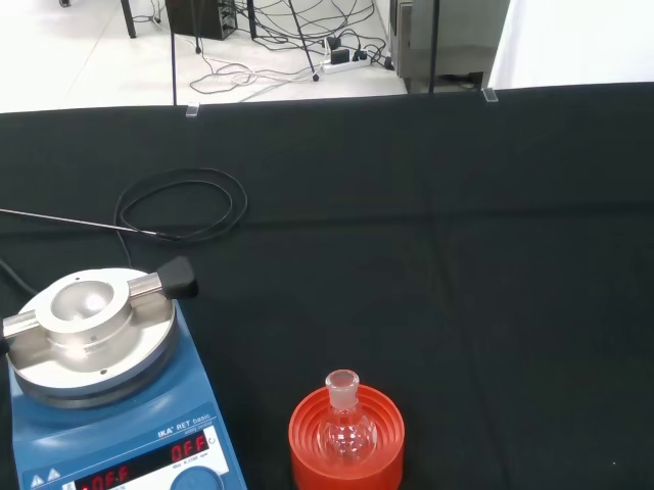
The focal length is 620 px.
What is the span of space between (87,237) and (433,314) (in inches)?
17.22

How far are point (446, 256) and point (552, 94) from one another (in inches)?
18.55

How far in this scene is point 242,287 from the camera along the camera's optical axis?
70.9 centimetres

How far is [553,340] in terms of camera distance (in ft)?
2.11

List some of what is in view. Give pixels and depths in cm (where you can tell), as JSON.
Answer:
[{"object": "red ribbed stand", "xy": [307, 441], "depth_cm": 51.4}, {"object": "small clear round-bottom flask", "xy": [343, 424]}, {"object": "blue stirrer plate", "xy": [123, 454], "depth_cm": 49.0}, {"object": "round metal block", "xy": [87, 327], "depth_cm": 49.5}, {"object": "thin metal rod", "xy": [58, 218], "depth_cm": 81.2}, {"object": "black cloth", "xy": [511, 306], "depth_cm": 68.0}]

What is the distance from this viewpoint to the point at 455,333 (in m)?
0.65

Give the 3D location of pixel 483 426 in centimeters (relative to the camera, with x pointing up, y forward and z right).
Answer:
(-16.3, 56.7, 13.9)

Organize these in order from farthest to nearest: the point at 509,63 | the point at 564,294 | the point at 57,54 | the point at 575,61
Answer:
1. the point at 57,54
2. the point at 509,63
3. the point at 575,61
4. the point at 564,294

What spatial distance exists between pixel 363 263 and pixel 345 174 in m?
0.19

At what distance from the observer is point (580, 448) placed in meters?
0.55

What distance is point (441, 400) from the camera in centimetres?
58.9

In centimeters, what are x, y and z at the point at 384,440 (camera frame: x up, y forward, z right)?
(-16.1, 51.6, 4.5)

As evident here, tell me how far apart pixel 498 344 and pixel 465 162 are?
1.120 feet

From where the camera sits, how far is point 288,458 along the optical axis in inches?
21.47

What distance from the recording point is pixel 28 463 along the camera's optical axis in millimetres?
474

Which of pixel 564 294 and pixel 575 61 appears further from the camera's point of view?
pixel 575 61

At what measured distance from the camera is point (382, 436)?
51.9 centimetres

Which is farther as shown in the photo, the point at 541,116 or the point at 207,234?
the point at 541,116
